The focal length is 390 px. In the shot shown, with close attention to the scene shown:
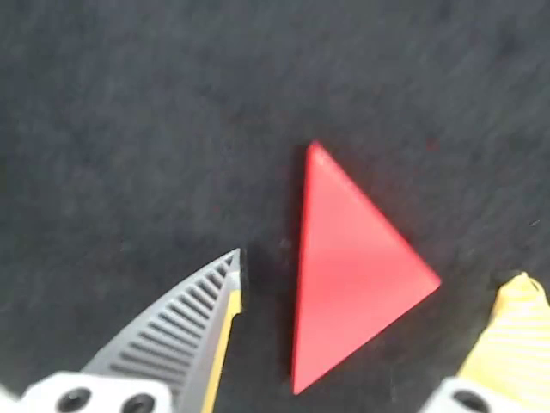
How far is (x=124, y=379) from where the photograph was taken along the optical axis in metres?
0.074

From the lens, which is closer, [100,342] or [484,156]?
[484,156]

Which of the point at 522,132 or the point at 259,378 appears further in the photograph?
the point at 259,378

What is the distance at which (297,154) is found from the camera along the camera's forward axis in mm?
125

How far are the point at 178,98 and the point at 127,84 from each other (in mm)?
15

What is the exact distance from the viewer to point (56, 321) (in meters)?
0.148

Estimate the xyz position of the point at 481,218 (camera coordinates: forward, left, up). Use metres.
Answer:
(0.139, -0.076, -0.006)

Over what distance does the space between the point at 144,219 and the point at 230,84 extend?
5.4 centimetres

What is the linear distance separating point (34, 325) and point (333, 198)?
0.122 m

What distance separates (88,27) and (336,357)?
0.449ft

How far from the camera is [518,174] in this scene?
0.133m

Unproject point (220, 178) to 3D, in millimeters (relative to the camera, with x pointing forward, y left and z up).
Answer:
(127, 15, 8)

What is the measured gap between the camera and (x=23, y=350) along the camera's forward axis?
15.3cm

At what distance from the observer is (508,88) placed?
4.72 inches

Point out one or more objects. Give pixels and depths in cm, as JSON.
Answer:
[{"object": "red triangle", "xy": [351, 268], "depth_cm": 13.2}]

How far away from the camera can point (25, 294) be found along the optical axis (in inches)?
5.62

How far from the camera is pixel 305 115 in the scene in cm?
12.0

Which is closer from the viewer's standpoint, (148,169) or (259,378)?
(148,169)
